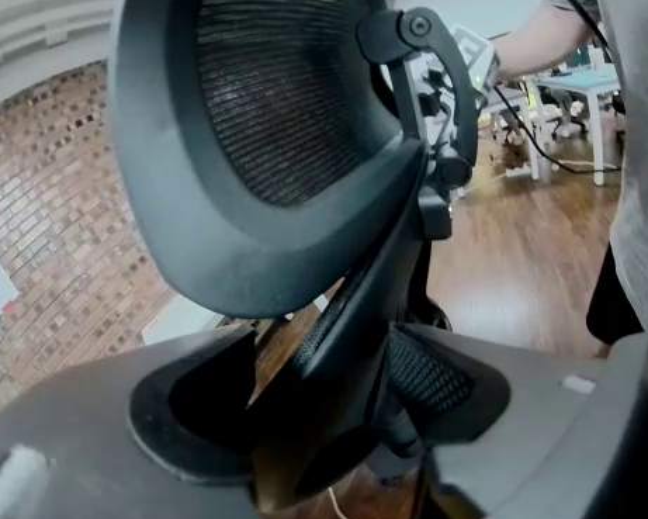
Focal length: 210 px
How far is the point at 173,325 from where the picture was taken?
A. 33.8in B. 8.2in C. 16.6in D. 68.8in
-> A
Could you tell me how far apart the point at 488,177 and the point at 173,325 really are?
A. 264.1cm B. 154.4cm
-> A
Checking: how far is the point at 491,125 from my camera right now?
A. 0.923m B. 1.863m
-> B
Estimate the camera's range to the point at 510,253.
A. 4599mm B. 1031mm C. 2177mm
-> B
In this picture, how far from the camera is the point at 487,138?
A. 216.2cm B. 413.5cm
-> A
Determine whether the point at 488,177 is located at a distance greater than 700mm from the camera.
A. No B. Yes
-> B
